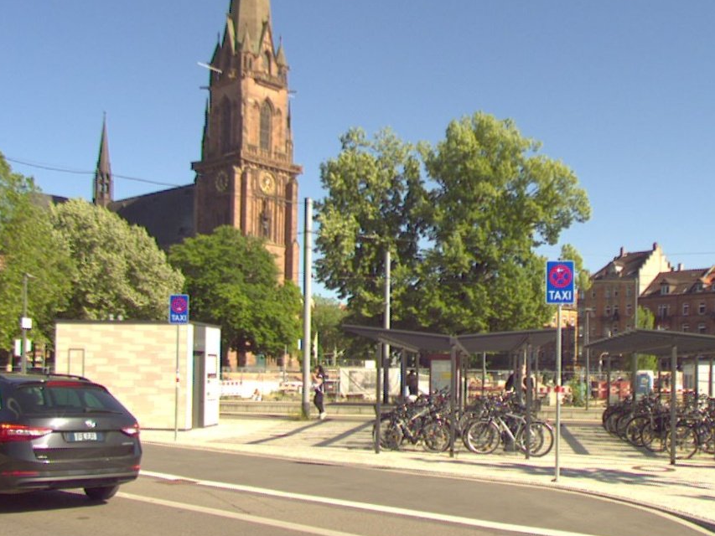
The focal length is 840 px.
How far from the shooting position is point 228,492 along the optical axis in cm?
1115

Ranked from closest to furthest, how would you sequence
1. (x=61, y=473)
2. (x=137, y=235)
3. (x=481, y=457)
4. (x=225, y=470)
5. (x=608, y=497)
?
(x=61, y=473)
(x=608, y=497)
(x=225, y=470)
(x=481, y=457)
(x=137, y=235)

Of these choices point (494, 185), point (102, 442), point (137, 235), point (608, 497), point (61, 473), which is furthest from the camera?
point (137, 235)

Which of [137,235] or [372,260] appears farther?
[137,235]

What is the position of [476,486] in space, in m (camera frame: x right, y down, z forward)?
(1.70, 3.02, 11.64)

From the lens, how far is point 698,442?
16.2m

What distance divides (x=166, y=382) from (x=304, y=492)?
11724 mm

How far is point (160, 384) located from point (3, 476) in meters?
13.9

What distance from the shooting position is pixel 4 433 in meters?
8.61

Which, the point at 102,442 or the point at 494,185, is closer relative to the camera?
the point at 102,442

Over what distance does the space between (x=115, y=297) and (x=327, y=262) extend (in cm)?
2278

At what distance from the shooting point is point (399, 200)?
7021cm

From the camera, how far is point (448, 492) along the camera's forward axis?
10.9 metres

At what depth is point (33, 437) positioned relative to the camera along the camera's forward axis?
8.67 meters

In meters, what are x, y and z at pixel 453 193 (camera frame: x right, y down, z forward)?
(6.95, -5.08, 60.23)

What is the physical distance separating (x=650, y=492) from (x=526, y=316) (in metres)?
47.3

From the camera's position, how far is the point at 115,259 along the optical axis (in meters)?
72.1

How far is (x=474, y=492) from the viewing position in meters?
10.9

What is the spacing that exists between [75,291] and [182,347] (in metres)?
55.9

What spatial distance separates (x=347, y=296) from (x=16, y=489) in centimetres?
5769

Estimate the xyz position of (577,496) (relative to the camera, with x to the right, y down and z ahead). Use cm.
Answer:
(287, 289, 1058)

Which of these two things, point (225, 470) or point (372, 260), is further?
point (372, 260)

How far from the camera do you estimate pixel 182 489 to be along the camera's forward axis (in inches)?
446
